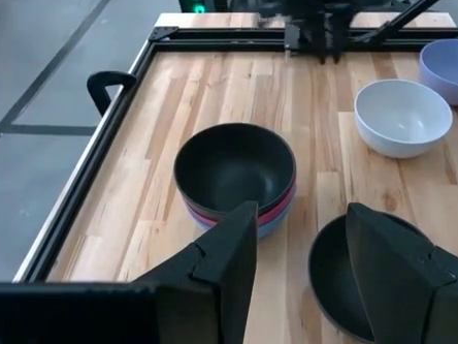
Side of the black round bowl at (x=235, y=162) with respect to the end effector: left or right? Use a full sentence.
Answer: In this image, the black round bowl at (x=235, y=162) sits on the gripper's left.
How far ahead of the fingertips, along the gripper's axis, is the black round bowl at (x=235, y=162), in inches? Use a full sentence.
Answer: The approach-axis offset between the TCP and the black round bowl at (x=235, y=162) is 14 inches.
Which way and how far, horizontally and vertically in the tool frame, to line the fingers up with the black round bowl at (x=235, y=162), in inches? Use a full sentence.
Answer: Aligning the claw with the black round bowl at (x=235, y=162) in the gripper's frame takes 3 inches left and 5 inches down.
